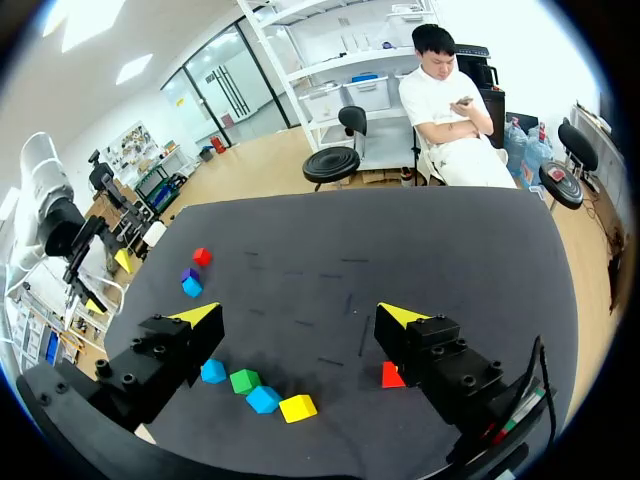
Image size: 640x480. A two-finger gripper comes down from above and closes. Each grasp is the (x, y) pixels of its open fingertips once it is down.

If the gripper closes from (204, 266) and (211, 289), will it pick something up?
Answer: No

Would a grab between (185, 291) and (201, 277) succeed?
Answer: Yes

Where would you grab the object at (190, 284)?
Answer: [[182, 288], [207, 282]]

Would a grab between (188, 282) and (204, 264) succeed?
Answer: No

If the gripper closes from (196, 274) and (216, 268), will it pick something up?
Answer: No

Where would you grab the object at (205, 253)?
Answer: [[196, 268], [212, 250]]

